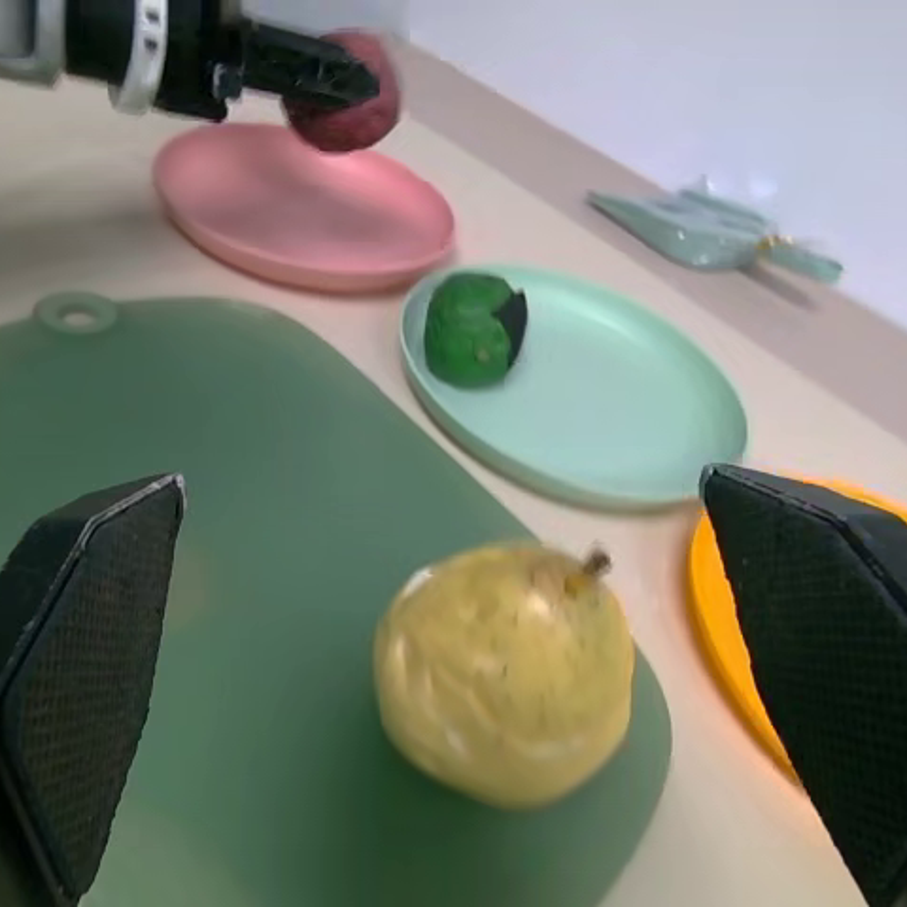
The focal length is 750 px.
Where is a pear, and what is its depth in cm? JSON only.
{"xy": [503, 652], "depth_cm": 18.6}
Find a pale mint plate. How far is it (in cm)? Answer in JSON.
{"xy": [613, 410], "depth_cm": 39.8}
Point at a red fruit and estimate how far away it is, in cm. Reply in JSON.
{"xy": [344, 131], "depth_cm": 37.7}
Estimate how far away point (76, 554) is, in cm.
7.1
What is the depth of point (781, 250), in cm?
58.4
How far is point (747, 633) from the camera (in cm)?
9.0
